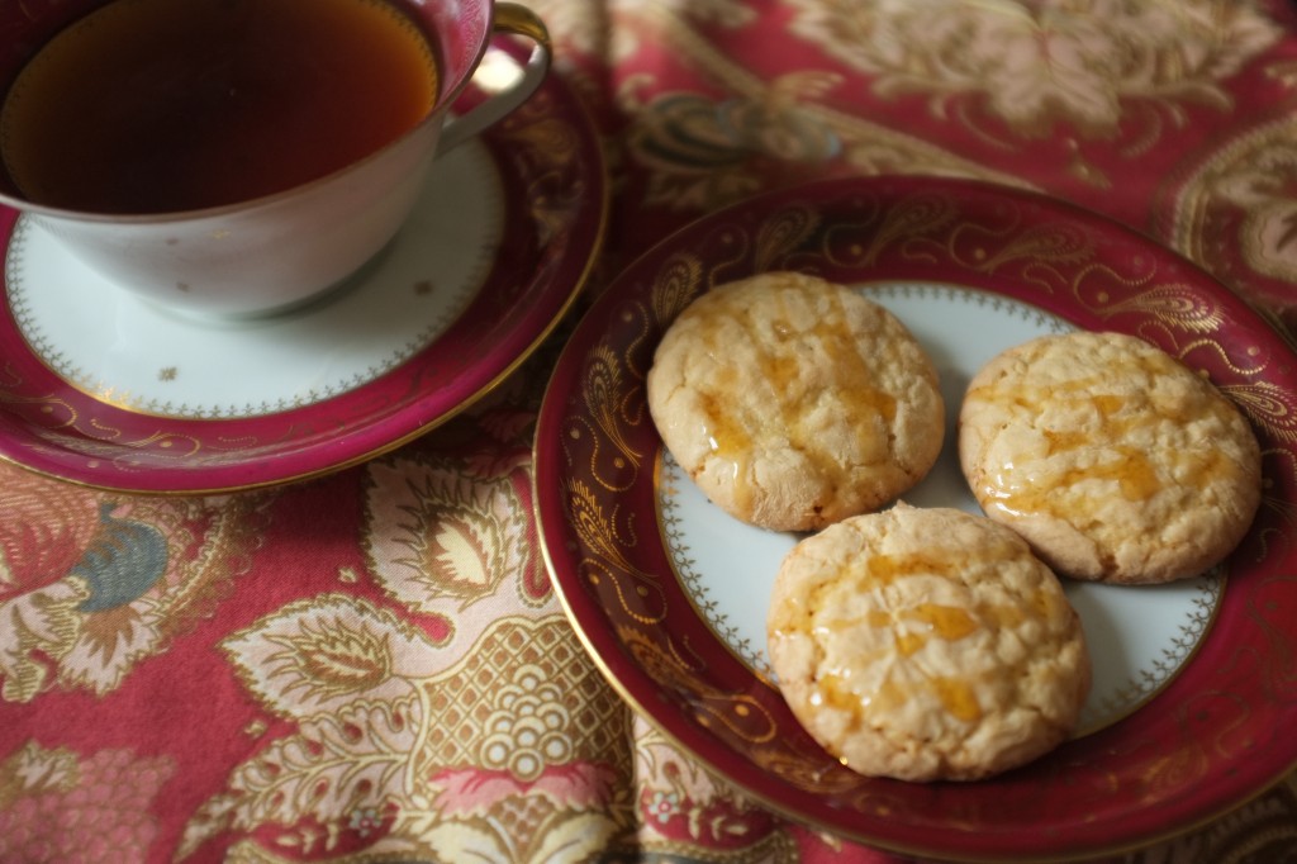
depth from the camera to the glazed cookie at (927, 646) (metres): 0.26
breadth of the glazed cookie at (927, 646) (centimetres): 6
